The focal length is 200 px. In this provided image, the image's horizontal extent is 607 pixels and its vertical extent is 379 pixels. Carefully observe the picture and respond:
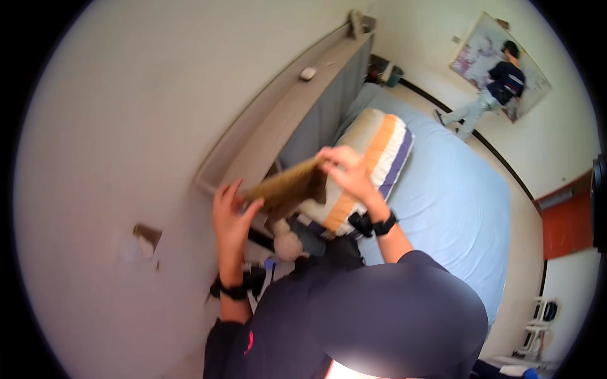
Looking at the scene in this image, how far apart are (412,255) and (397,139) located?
0.80 meters

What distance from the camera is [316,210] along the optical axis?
80.2cm

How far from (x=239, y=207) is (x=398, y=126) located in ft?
3.21

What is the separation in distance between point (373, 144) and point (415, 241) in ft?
1.90

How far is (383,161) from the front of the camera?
3.025ft

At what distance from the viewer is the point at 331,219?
2.673ft

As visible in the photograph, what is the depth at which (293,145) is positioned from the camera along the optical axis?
609mm

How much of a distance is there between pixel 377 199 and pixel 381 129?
2.464ft

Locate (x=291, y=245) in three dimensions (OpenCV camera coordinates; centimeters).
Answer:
(-7.9, 18.3, 83.4)

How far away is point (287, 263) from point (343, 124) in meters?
0.87

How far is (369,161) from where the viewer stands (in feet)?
3.02

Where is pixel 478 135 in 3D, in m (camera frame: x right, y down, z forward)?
(2.068, -0.838, 1.602)

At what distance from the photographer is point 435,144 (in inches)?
46.76

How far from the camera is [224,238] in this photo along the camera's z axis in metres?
0.30

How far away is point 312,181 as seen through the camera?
0.39 m

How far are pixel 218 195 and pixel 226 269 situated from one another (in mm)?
131

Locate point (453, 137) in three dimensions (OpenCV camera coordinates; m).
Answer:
(1.262, -0.581, 1.297)

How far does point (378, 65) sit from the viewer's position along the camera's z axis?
4.469 feet
